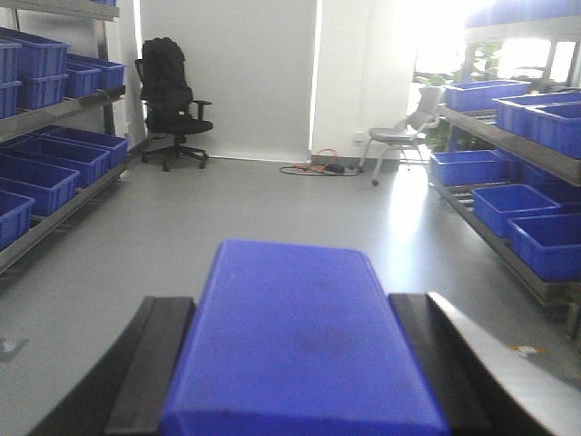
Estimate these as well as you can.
What's the depth of the point at (90, 285) in this frame (feet)? Use a full sentence.
Answer: The camera's distance to the point at (90, 285) comes out to 6.7 ft.
What's the depth of the point at (175, 227) in this frame (feet)? Use a full sentence.
Answer: The camera's distance to the point at (175, 227) comes out to 8.9 ft.
What's the depth of the point at (116, 286) in this frame (feet)? Use a full sentence.
Answer: The camera's distance to the point at (116, 286) comes out to 6.7 ft.
What's the depth of the point at (407, 226) in this frame (feet)? Use a full sentence.
Answer: The camera's distance to the point at (407, 226) comes out to 9.6 ft.
What's the depth of the point at (258, 44) in this frame (feet)? Use a full sentence.
Answer: The camera's distance to the point at (258, 44) comes out to 13.3 ft.
What's the depth of the point at (34, 315) in this frame (feet)? Use a full sentence.
Answer: The camera's distance to the point at (34, 315) comes out to 6.0 ft.
distance from camera to the point at (77, 87) (feet)? Use a full sentence.
Answer: The camera is separated from the point at (77, 87) by 8.0 ft.
For the log: distance between the point at (77, 87) and the point at (116, 286) (feet)? Use a full sentence.
Answer: distance from the point at (77, 87) to the point at (116, 286) is roughly 3.8 ft
